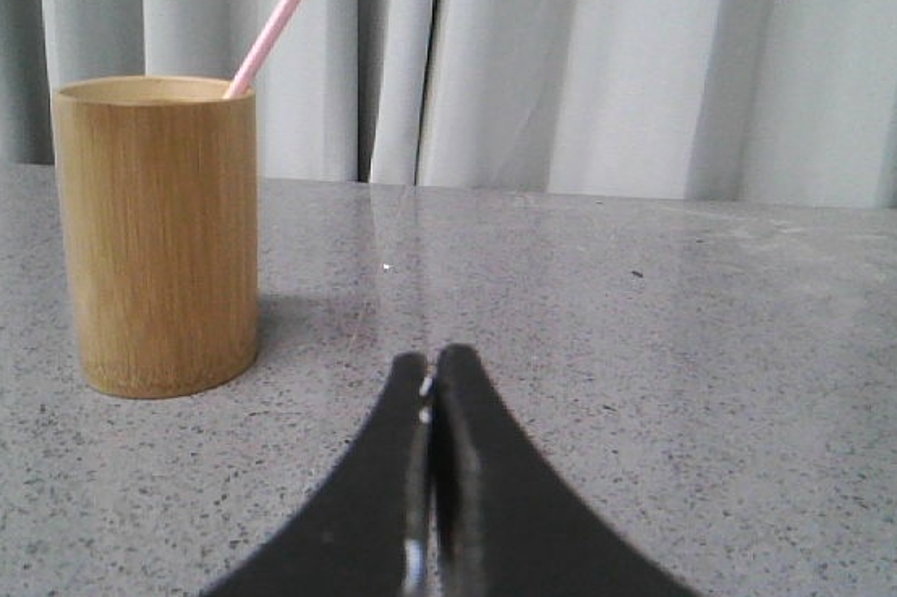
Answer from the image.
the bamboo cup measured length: 15 centimetres
